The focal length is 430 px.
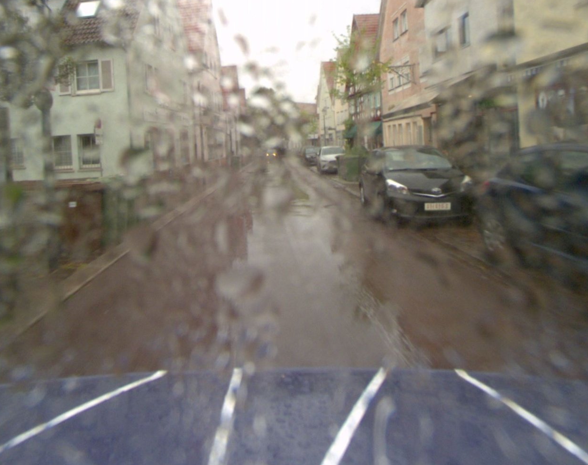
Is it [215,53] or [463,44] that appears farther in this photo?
[215,53]

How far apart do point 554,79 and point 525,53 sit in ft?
4.76

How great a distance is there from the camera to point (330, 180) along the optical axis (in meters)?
21.3

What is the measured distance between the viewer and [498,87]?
1437cm

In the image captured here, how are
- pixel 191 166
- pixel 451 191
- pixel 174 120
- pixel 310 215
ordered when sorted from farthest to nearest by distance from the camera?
1. pixel 191 166
2. pixel 174 120
3. pixel 310 215
4. pixel 451 191

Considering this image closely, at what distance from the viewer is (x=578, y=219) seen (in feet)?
14.9

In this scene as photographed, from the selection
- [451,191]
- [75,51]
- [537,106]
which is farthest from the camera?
[75,51]

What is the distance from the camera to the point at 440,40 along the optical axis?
18.8m

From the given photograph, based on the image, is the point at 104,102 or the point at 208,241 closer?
the point at 208,241

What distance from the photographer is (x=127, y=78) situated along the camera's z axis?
15985 millimetres

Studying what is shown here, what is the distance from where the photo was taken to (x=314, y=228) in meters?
9.13

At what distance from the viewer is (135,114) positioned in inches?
645

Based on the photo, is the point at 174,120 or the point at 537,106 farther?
the point at 174,120

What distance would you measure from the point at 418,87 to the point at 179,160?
1346 cm

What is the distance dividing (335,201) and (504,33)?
7.51 metres

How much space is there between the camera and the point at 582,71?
10.5 m

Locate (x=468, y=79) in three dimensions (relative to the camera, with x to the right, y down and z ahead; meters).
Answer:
(6.27, -5.61, 15.90)

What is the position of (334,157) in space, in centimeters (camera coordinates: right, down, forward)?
(209, -423, 2427)

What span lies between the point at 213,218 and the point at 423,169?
4926mm

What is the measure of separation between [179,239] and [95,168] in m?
11.2

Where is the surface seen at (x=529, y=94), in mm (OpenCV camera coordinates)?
(6659, -4008, 12844)

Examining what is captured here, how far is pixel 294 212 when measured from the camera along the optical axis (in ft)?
36.7

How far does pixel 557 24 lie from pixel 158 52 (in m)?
15.5
